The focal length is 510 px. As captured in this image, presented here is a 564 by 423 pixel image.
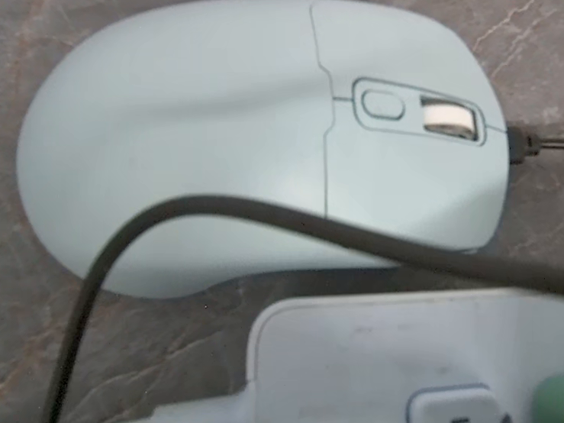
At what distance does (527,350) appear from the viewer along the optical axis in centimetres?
9.0

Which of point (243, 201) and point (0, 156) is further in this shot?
point (0, 156)

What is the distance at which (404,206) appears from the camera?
0.337 feet

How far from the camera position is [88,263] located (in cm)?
11.1

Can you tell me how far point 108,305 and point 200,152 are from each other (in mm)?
46

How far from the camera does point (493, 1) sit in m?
0.15

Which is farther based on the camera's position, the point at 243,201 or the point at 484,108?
the point at 484,108

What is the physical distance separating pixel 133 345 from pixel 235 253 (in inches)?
1.49

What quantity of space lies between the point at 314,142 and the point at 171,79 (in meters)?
0.03

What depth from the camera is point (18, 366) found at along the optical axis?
0.396ft

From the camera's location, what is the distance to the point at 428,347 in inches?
3.54

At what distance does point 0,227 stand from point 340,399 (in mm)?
83

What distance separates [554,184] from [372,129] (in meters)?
0.07

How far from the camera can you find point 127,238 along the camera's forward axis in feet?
0.34

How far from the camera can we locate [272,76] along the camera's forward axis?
0.10 metres

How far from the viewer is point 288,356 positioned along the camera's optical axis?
9.0 centimetres

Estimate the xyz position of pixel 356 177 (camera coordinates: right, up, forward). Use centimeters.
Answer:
(1.5, 0.6, 9.8)

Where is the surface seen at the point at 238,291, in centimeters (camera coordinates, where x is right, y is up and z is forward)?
(-0.9, -1.7, 12.7)

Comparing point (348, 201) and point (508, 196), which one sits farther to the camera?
point (508, 196)

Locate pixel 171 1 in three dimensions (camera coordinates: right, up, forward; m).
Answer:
(-0.028, 0.052, 0.138)

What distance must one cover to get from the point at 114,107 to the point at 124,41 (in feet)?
0.05
